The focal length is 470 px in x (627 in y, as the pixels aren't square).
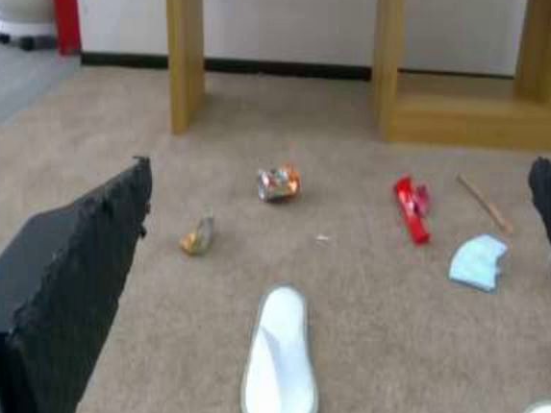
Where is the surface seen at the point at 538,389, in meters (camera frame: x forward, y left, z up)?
(0.701, -0.413, -0.216)

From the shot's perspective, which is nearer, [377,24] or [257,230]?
[257,230]

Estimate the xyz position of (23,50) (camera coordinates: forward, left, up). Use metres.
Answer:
(2.217, 1.191, 0.559)

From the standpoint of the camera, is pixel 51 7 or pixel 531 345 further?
pixel 51 7

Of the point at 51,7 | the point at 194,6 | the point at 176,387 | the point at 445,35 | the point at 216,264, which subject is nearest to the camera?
the point at 176,387

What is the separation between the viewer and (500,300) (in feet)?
2.824

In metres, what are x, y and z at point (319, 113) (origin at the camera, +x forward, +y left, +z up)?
(1.639, -0.161, 0.253)

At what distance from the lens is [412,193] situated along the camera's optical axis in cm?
111.6

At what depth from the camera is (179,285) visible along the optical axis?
888mm

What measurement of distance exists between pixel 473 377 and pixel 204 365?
0.427 meters

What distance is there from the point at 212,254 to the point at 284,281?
0.168m

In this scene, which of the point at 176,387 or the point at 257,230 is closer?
the point at 176,387

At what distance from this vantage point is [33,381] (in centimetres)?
6.3

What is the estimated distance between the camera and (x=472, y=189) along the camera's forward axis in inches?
47.09

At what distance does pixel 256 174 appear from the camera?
126.3cm

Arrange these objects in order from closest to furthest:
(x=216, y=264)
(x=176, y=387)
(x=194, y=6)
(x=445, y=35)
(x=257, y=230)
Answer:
(x=176, y=387), (x=216, y=264), (x=257, y=230), (x=194, y=6), (x=445, y=35)

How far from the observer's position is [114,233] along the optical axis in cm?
8.5

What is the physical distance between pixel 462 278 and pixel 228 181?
613 mm

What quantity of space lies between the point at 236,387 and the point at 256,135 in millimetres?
849

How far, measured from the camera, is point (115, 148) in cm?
136.8

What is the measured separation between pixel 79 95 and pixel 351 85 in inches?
42.09

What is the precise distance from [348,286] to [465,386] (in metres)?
0.261

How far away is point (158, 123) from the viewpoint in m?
1.535
